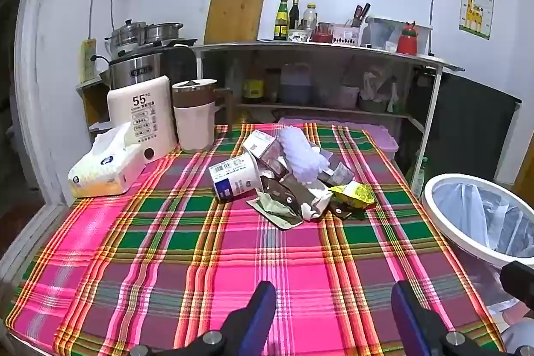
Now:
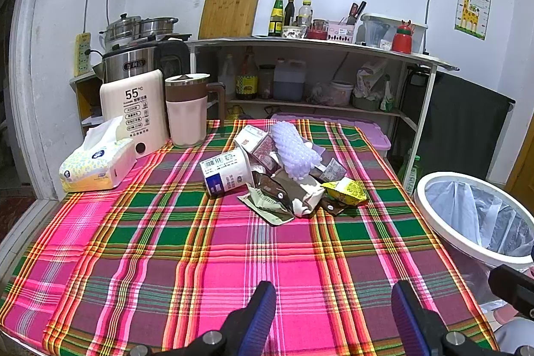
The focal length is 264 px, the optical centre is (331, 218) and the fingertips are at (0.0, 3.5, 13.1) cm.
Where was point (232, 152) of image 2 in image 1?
[240, 157]
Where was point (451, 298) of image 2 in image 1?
[458, 300]
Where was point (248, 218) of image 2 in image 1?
[257, 222]
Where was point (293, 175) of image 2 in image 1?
[302, 179]
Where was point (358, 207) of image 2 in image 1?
[366, 211]
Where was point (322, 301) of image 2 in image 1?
[331, 304]
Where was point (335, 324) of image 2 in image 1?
[343, 327]
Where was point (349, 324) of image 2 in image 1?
[357, 326]
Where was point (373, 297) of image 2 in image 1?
[381, 299]
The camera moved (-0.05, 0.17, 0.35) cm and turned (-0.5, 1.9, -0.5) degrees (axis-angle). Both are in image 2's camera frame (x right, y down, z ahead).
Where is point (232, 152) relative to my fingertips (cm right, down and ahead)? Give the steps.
In image 1: (240, 157)
Lens distortion: small
With the camera's turn undone = (240, 157) rotated by (0.5, -1.9, 0.5) degrees = (230, 153)
Parallax in x = 230 - 232 = -2 px, too small to triangulate
Estimated depth ≈ 31.6 cm
Right of the camera ≈ -12.9 cm
Down from the camera ≈ -8.5 cm
From the fingertips = (right, down, depth) - fingertips = (-12.9, -8.5, 31.6) - (0.0, 3.5, 13.1) = (-12.9, -12.0, 18.5) cm
Between the fingers? no
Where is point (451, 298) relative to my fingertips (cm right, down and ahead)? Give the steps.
In image 1: (458, 300)
Lens distortion: too large to triangulate
Estimated depth ≈ 23.7 cm
Right of the camera ≈ 12.1 cm
Down from the camera ≈ 8.1 cm
From the fingertips = (right, down, depth) - fingertips = (12.1, 8.1, 23.7) - (0.0, 3.5, 13.1) = (12.1, 4.6, 10.6) cm
Between the fingers? no
